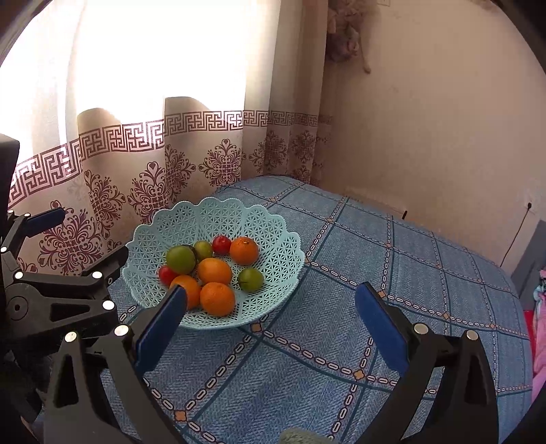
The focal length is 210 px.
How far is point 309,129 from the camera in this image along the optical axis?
82.4cm

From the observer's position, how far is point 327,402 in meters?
0.145

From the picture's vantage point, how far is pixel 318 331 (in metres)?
0.216

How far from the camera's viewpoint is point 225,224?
1.073 feet

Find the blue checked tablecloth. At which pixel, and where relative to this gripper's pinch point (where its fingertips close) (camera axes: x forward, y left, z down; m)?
[392, 273], offset (0.171, -0.199, 0.042)

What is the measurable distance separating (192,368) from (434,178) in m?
1.340

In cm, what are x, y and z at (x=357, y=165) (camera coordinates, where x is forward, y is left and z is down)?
(115.4, -52.0, -35.8)

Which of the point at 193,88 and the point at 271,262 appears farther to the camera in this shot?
the point at 193,88

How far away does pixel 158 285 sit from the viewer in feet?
0.736

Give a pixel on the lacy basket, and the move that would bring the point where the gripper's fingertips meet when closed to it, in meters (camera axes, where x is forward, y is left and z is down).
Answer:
[273,225], offset (0.177, -0.002, -0.037)

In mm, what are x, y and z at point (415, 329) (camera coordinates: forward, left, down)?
(64, -60, 43)

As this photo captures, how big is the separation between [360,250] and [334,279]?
91mm

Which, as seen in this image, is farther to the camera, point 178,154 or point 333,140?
point 333,140

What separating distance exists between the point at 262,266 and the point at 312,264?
74mm

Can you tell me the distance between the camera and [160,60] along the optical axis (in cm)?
23.0

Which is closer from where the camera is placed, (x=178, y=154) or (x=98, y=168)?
(x=98, y=168)

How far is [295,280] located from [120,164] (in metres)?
0.353

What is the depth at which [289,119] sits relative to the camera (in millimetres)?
670

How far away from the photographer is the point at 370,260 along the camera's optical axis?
32.4 cm
